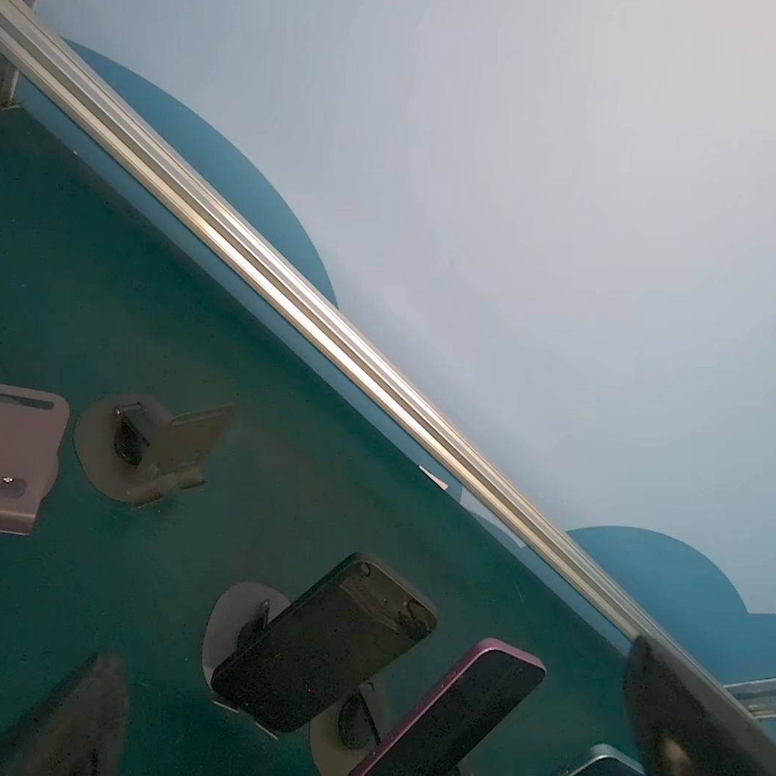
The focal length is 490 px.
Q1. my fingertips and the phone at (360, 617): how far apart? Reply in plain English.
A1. The gap from the gripper tips to the phone at (360, 617) is around 8.1 in.

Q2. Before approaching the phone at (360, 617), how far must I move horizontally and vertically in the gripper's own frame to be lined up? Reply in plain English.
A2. To line the gripper up with the phone at (360, 617) in its own frame, it should move 0.1 in to the left and 6.0 in down.

